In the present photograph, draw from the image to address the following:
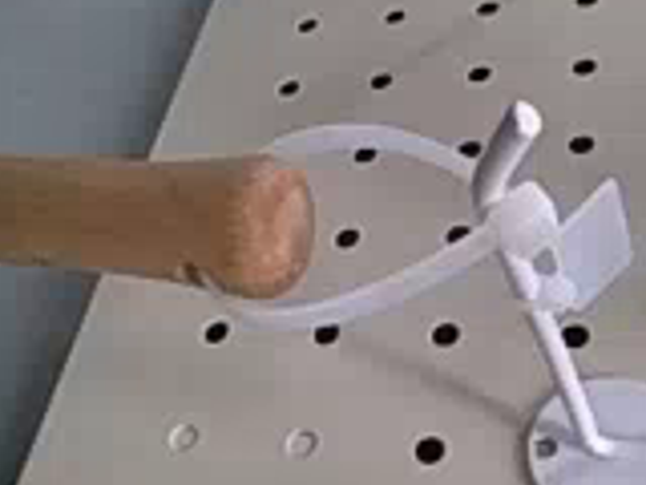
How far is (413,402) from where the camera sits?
0.191m

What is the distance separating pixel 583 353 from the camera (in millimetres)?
187

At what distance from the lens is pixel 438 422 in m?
0.187

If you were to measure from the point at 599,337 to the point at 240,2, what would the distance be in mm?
178

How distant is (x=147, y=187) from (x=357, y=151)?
0.127 metres

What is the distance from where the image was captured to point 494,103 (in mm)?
242

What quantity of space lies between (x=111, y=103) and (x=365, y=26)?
111 mm

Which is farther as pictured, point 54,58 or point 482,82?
point 54,58

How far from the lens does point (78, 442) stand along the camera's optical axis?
0.209 m

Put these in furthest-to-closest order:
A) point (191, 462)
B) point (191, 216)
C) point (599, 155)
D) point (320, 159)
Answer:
1. point (320, 159)
2. point (599, 155)
3. point (191, 462)
4. point (191, 216)

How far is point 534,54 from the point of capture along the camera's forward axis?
24.9 centimetres

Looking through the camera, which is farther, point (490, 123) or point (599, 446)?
point (490, 123)

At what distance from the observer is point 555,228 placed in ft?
0.352

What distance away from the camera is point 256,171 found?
118mm

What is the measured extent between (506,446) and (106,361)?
0.338 feet

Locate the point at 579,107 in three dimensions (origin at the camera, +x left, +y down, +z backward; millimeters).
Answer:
(-68, -36, -232)

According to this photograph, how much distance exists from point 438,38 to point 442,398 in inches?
4.78

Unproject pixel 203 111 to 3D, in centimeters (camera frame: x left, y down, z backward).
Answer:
(3.6, -4.0, -27.4)

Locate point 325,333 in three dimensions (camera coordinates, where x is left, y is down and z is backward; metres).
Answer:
(-0.001, 0.022, -0.212)

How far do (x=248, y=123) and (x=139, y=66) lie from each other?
0.331 ft

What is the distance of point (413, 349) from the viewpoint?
200 mm

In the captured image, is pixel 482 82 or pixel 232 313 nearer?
pixel 232 313

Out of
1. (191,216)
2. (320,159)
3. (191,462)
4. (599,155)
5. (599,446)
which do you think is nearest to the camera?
(191,216)
